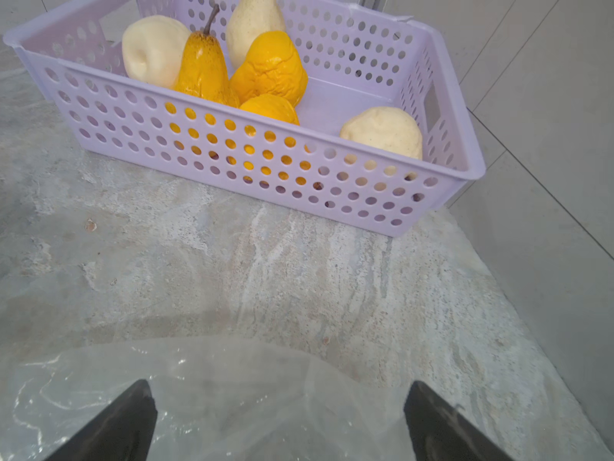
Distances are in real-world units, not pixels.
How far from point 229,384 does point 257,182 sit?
0.146m

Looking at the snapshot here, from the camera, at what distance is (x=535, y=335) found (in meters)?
0.244

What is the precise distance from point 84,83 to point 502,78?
351 mm

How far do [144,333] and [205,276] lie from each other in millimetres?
53

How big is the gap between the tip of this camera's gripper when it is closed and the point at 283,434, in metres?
0.079

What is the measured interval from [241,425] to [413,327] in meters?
0.142

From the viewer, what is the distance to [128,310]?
0.163 metres

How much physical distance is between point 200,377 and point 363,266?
0.490 feet

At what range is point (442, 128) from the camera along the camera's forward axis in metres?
0.246

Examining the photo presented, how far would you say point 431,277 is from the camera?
0.793 ft

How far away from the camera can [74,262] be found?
0.562 feet

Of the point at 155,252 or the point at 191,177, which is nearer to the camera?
the point at 155,252

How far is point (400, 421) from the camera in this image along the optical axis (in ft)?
0.550

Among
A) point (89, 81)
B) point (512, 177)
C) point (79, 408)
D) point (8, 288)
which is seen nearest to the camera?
point (79, 408)

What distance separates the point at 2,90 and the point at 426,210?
446 mm

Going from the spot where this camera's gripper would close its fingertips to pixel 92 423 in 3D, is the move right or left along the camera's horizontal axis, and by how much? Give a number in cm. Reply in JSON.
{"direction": "left", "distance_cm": 5.0}

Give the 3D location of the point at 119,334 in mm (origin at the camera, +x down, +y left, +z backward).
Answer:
(64, 123, -153)

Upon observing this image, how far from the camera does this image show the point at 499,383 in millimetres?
201

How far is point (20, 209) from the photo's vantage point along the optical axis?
0.183 meters

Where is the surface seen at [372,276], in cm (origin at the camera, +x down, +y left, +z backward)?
(3.7, -5.5, -22.6)

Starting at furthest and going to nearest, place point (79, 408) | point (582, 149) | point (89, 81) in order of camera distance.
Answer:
point (582, 149), point (89, 81), point (79, 408)

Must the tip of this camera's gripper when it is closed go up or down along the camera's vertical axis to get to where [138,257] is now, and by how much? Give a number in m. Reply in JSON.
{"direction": "up", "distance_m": 0.036}

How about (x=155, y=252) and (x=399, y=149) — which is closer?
(x=155, y=252)

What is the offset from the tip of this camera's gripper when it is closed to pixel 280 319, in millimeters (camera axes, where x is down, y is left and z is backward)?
(6, 10, -93)

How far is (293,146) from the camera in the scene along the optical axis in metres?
0.198

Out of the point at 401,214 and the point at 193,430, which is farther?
the point at 401,214

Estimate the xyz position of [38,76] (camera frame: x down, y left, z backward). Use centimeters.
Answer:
(-11.0, 20.4, -17.9)
